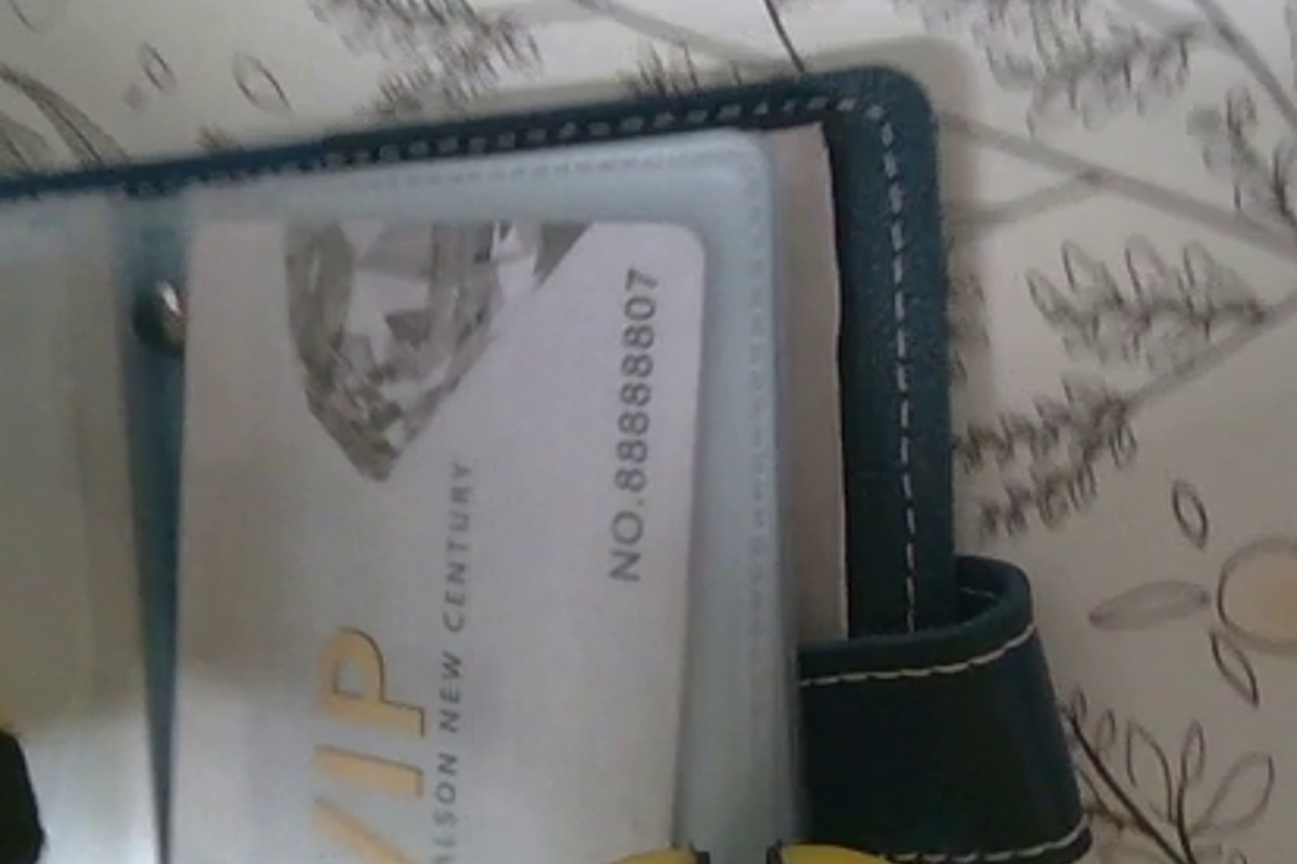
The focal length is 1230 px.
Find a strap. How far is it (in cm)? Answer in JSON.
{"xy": [937, 758], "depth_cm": 9.3}
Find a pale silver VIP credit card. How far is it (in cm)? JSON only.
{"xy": [441, 482], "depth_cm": 10.1}
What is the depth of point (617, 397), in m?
0.096
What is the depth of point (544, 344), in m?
0.099
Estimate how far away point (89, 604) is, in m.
0.115
